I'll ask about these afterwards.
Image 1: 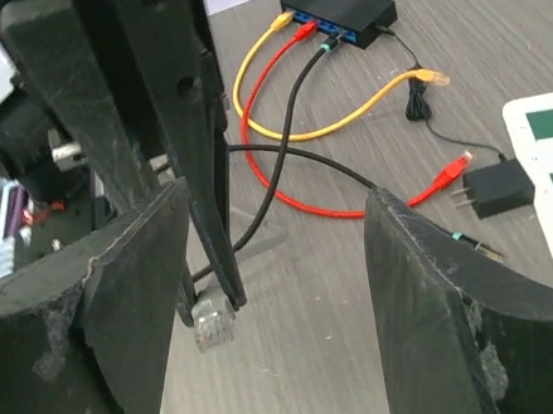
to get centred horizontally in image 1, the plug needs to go left.
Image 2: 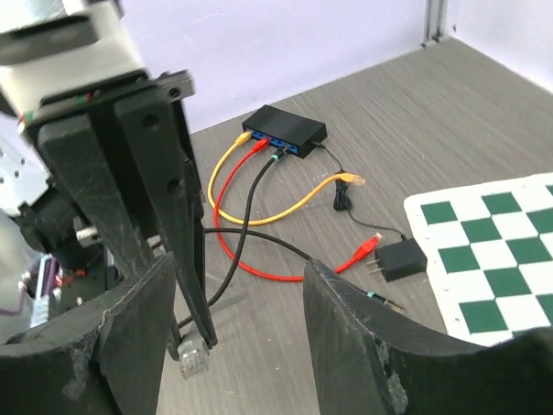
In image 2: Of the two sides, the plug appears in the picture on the right.
